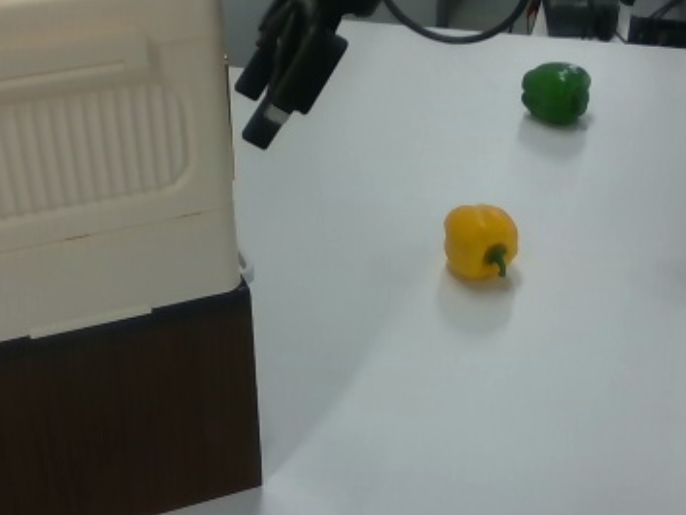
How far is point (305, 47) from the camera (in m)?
0.82
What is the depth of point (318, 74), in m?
0.83
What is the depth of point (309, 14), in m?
0.85
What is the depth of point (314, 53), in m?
0.82
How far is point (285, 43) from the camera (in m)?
0.85
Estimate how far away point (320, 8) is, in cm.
84.0
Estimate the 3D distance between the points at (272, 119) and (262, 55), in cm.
9.9
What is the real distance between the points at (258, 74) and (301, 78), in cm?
9.2
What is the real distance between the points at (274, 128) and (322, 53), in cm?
7.2
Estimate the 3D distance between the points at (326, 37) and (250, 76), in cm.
14.0
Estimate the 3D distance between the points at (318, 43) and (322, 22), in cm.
3.4
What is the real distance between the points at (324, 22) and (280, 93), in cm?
6.4
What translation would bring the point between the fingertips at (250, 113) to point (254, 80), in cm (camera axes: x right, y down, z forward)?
0.2, -3.2, 3.0
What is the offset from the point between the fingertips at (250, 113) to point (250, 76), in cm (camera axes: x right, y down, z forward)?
-0.1, -3.5, 2.8
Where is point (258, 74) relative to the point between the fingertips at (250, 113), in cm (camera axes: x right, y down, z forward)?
0.5, -3.6, 2.8
